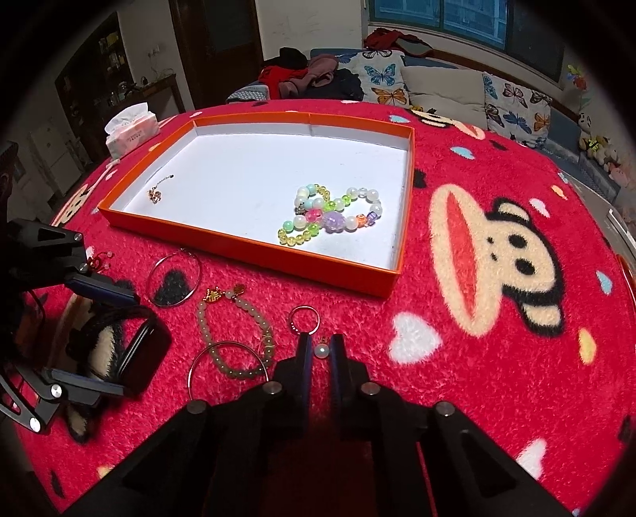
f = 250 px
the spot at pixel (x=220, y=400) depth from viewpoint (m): 0.11
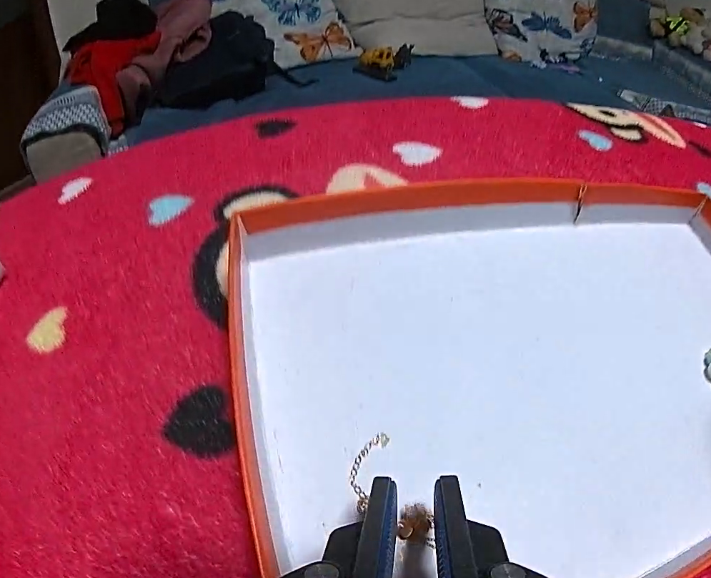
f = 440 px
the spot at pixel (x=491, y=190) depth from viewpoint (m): 0.21
